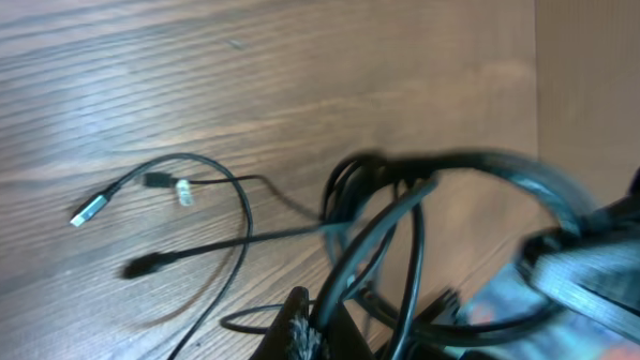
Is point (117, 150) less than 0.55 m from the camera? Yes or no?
yes
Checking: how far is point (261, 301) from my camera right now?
378 mm
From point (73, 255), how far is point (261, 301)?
184 mm
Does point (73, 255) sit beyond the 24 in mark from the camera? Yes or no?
no
